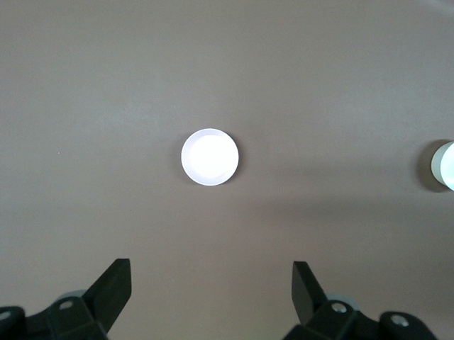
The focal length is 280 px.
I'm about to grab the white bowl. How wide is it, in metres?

~0.126 metres

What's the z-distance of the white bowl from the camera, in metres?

~0.614 metres

